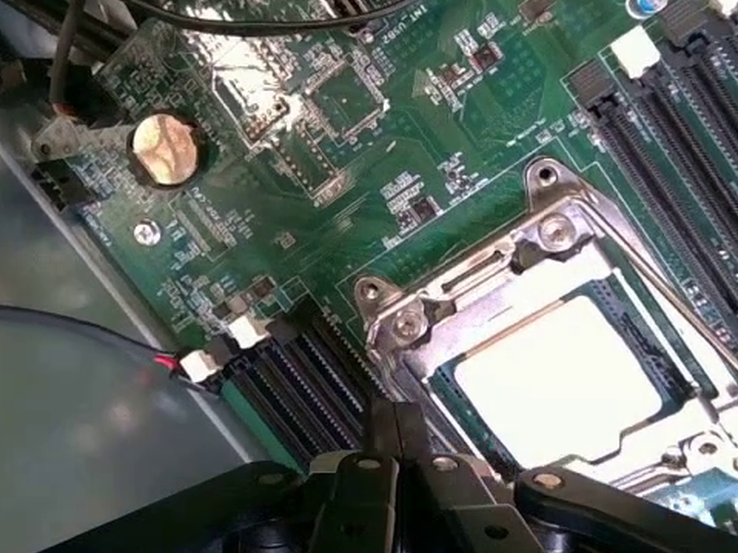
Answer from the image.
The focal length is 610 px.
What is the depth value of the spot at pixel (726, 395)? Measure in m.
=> Roughly 0.161 m.
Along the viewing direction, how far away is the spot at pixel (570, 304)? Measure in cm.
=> Roughly 15.6 cm.
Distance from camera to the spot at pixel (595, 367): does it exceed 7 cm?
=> Yes.
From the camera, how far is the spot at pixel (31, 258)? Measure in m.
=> Roughly 0.165 m.
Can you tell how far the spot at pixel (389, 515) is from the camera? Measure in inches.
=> Roughly 3.7 in.
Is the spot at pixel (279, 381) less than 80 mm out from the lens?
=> No.
